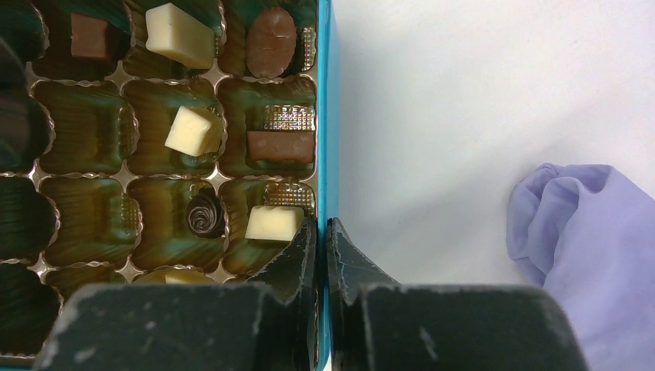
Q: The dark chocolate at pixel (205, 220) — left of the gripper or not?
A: yes
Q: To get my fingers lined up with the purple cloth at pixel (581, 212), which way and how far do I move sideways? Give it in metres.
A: Something like 0.118 metres to the right.
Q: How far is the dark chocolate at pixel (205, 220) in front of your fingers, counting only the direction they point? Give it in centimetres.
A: Roughly 1.0 centimetres ahead of the tips.
